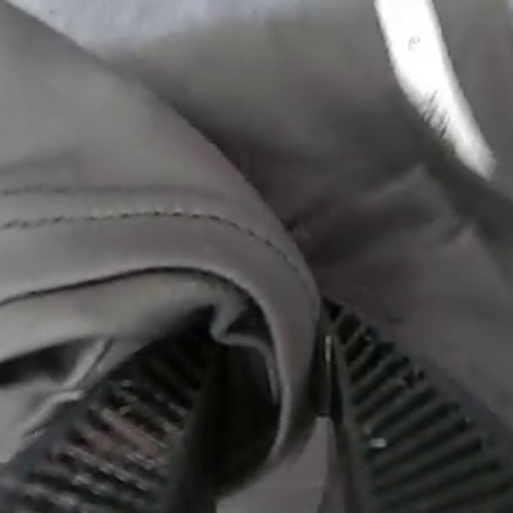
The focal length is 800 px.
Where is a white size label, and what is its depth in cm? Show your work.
Location: (405, 7)
Opposite edges: (404, 93), (453, 74)
Size in the image = √((453 - 404)² + (93 - 74)²) = 53 px
Real size ≈ 1.3 cm
Depth = focal length × real size / size in the image = 800 × 1.3 / 53 = 19.6 cm
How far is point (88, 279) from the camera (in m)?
0.12
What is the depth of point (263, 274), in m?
0.12
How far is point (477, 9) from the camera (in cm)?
19.6
